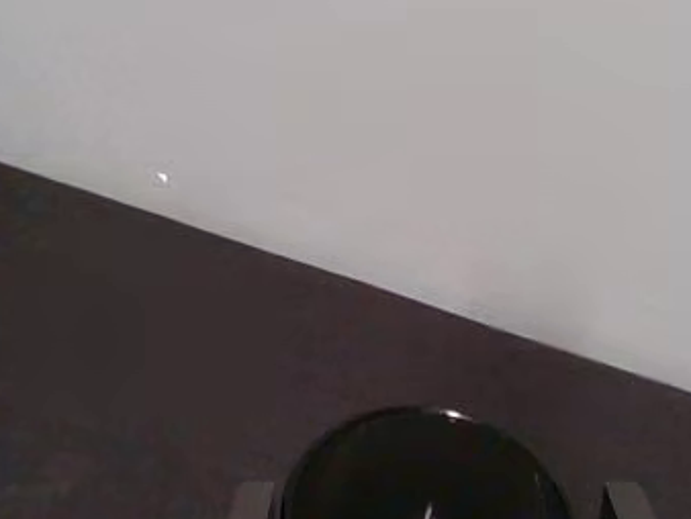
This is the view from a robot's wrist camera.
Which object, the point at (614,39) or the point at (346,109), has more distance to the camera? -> The point at (346,109) is deeper.
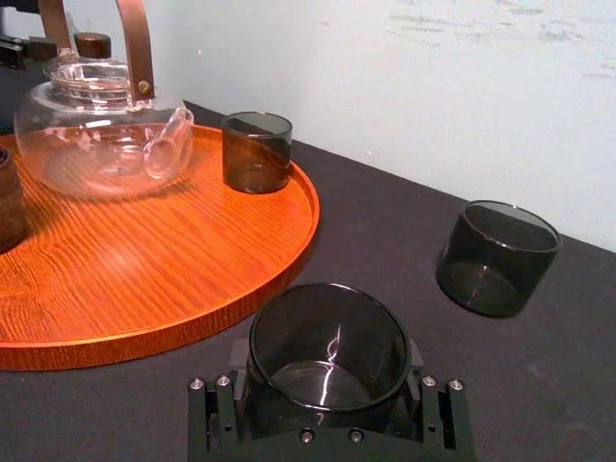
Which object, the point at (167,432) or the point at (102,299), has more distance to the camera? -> The point at (102,299) is deeper.
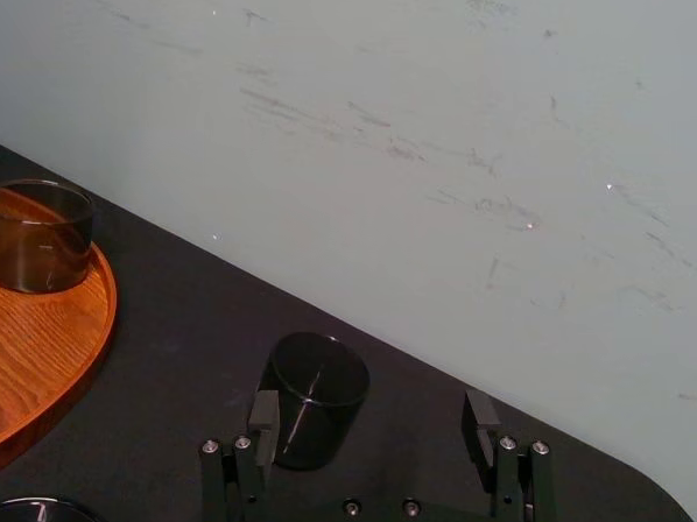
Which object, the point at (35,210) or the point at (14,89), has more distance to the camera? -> The point at (14,89) is deeper.
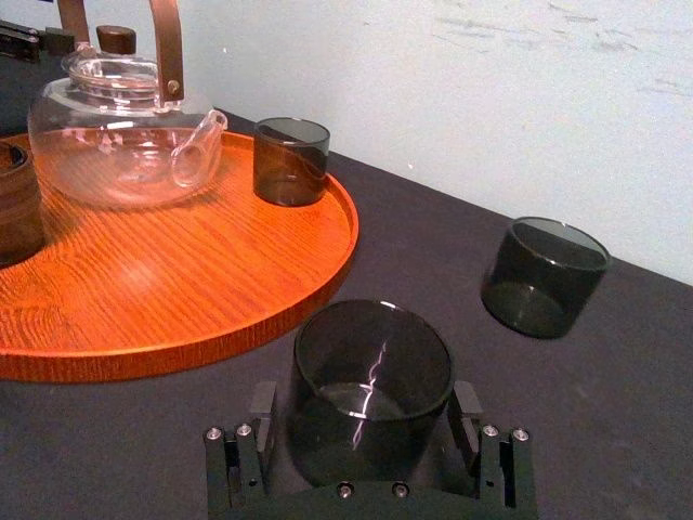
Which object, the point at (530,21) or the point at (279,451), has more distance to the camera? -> The point at (530,21) is deeper.
